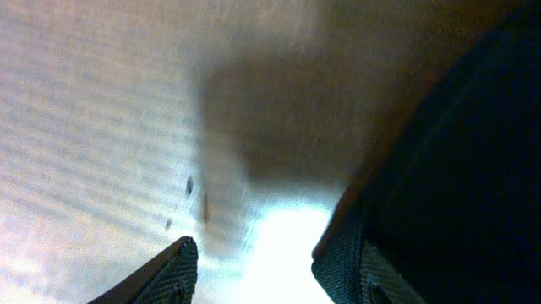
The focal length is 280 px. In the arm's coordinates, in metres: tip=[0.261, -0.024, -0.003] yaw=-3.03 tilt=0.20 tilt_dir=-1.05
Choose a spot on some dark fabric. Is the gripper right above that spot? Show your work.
Dark fabric: at (451, 224)
Going straight down, the gripper lands at: (272, 234)
Error right in the image ≈ 0.062 m
Error up in the image ≈ 0.010 m
Image right, in the arm's axes = (cos(yaw), sin(yaw)) = (cos(-3.03), sin(-3.03)) = (-0.994, -0.111)
Image up, in the arm's axes = (-sin(yaw), cos(yaw)) = (0.111, -0.994)
Move = error right × image right + error up × image up = 0.062 × (-0.994, -0.111) + 0.010 × (0.111, -0.994) = (-0.061, -0.017) m
New position = tip + move = (0.261, -0.024) + (-0.061, -0.017) = (0.200, -0.041) m
Distance to move = √((-0.061)² + (-0.017)²) = 0.063 m
Lined up (within 0.02 m)? 0.063 ≥ 0.02, so no
